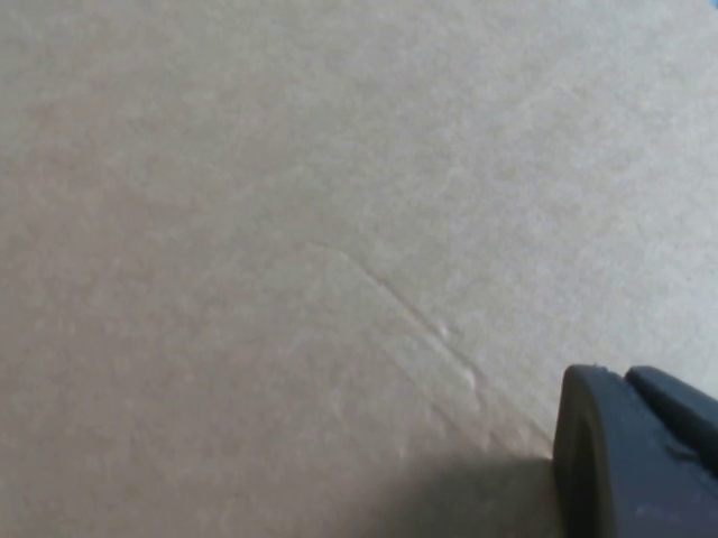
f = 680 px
Quick one: the spot at (488,197) or the spot at (533,457), which is farther out from the camera?
A: the spot at (533,457) B: the spot at (488,197)
B
Quick one: the spot at (270,158) or the spot at (131,362), which is farther out from the camera?
A: the spot at (270,158) B: the spot at (131,362)
A
How far into the scene is the spot at (503,339), counting from the camera?
A: 5 centimeters B: 13 centimeters C: 8 centimeters
B
How far from the camera would you say the spot at (422,472) is?
A: 23 centimeters B: 12 centimeters C: 45 centimeters
B
i need the depth for the spot at (310,389)
A: 23 centimeters B: 12 centimeters
B
Please compute the straight-line distance between the spot at (131,362) and the spot at (310,389).
A: 3 centimeters B: 2 centimeters C: 1 centimeter
A
The spot at (488,197) from the spot at (503,339), distance? Round it.
3 centimeters
